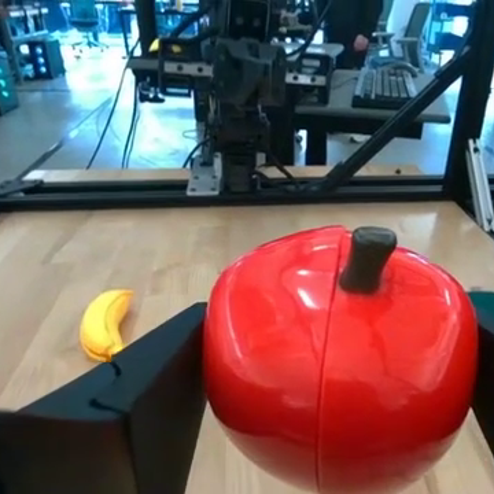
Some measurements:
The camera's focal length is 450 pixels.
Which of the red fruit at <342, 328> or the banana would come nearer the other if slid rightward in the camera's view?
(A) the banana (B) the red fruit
A

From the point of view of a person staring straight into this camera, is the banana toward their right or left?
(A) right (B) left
A

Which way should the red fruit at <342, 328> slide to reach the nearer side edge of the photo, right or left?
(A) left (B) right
B

